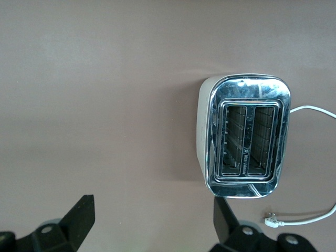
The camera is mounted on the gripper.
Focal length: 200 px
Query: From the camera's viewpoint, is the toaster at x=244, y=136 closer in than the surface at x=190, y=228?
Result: Yep.
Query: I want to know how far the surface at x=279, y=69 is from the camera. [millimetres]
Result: Around 528 mm.
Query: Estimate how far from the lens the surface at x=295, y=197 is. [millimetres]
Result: Around 611 mm.
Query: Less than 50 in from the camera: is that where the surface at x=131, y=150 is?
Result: Yep.
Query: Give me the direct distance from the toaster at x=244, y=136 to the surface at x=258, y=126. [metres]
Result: Around 0.069 m.
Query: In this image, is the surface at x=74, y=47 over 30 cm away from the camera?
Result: Yep.
